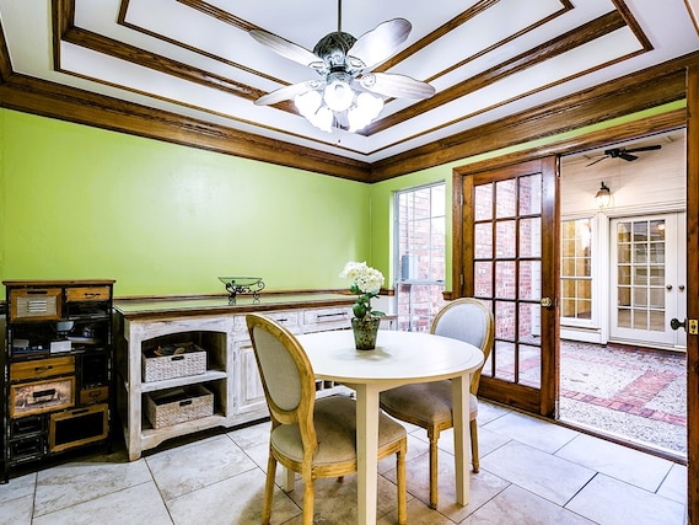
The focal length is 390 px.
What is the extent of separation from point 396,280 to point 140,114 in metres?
2.92

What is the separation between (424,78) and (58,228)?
2.88 metres

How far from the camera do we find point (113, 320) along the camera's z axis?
9.28 ft

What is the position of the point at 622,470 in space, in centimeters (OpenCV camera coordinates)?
(163, 124, 232)

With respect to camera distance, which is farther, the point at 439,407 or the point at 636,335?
the point at 636,335

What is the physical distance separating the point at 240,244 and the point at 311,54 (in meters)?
2.02

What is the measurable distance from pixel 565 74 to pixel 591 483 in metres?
2.54

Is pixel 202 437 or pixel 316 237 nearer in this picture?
pixel 202 437

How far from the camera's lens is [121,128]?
2.97 m

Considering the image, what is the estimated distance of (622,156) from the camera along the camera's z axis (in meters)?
4.62

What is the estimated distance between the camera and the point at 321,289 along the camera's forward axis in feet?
13.7

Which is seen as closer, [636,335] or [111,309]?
[111,309]

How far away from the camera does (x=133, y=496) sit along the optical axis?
2066 mm

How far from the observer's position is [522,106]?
9.93 ft

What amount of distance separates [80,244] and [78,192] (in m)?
0.38

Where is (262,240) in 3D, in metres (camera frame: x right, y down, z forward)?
(-0.84, -0.21, 3.75)

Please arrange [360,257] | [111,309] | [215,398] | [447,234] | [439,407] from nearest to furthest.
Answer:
[439,407] < [111,309] < [215,398] < [447,234] < [360,257]

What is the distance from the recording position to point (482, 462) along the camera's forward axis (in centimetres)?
241

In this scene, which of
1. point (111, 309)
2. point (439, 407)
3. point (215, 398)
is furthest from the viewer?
point (215, 398)

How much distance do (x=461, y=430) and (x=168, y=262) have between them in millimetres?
2537

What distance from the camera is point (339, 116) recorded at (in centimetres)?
355

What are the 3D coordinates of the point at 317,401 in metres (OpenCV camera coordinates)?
(-0.17, 0.73, 2.06)

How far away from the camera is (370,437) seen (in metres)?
1.65
